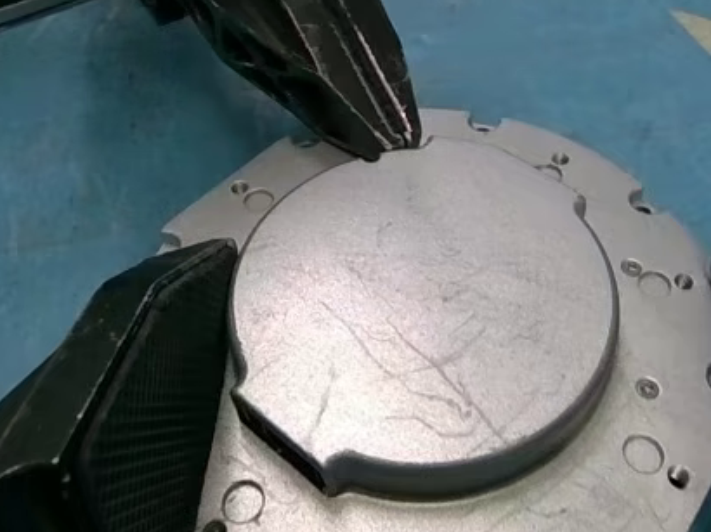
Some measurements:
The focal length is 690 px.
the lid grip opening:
2.0 inches.
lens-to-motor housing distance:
3.4 inches.
